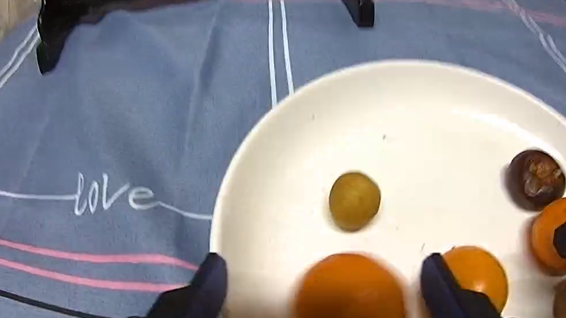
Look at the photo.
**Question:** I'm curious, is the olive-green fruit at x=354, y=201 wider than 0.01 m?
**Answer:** Yes.

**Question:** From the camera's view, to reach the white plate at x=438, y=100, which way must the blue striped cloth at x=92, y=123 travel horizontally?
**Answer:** right

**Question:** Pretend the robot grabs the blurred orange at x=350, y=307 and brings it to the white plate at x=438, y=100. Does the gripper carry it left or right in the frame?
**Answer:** right

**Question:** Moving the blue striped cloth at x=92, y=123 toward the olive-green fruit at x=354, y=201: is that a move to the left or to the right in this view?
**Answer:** right

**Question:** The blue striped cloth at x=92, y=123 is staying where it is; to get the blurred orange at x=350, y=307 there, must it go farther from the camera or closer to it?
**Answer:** farther

